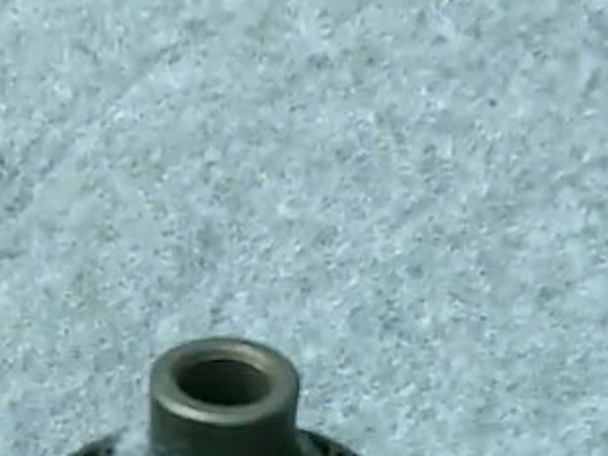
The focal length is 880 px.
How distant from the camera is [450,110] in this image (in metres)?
0.187

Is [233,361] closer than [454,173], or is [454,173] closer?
[233,361]

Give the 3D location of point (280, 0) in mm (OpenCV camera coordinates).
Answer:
(-5, -50, 197)

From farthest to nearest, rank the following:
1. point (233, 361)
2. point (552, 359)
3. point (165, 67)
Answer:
1. point (165, 67)
2. point (552, 359)
3. point (233, 361)

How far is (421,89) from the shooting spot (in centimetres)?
18.9

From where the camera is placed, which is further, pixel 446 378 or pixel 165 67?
pixel 165 67

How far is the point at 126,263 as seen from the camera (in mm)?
192

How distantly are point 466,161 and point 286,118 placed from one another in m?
0.039

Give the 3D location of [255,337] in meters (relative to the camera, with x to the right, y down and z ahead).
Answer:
(-0.010, 0.023, 0.185)

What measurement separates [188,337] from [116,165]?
0.042 meters

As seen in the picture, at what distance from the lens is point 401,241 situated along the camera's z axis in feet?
0.602

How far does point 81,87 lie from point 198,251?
4.8cm

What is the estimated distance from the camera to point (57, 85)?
0.203 metres

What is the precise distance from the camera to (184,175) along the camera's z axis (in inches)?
7.62

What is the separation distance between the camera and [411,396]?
0.177 meters

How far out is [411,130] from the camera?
0.188m

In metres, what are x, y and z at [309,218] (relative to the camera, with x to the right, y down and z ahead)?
(0.001, -0.002, 0.187)

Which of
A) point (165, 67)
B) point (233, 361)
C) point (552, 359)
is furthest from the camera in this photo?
point (165, 67)

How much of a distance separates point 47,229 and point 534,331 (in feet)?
0.351

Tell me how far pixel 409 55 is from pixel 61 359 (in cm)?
9.9

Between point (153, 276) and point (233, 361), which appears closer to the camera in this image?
point (233, 361)

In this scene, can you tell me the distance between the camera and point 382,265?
0.183 m

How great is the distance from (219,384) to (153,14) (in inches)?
4.36
